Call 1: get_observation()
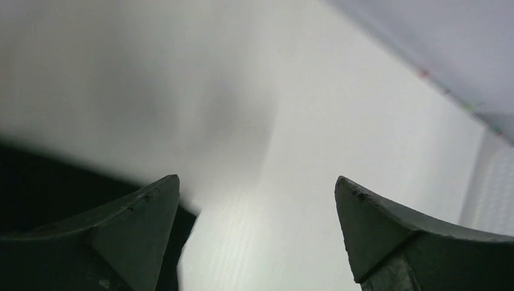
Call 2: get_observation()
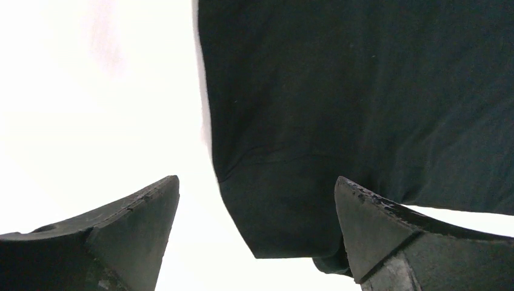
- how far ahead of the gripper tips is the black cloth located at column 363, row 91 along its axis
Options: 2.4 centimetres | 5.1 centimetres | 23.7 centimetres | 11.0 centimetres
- 11.0 centimetres
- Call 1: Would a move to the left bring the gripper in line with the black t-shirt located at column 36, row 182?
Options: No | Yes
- Yes
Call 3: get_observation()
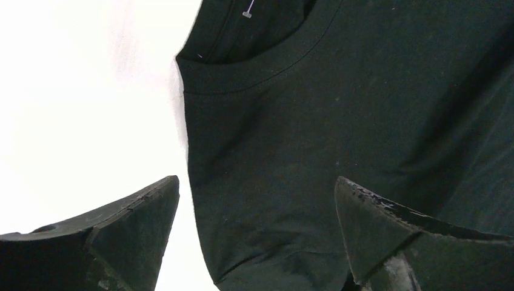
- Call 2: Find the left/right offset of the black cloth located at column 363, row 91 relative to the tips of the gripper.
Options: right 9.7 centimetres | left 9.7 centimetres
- right 9.7 centimetres
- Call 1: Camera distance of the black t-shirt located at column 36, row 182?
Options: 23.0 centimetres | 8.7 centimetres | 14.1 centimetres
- 14.1 centimetres
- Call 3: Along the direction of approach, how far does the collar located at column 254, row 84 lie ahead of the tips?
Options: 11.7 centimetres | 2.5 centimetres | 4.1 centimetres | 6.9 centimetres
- 6.9 centimetres
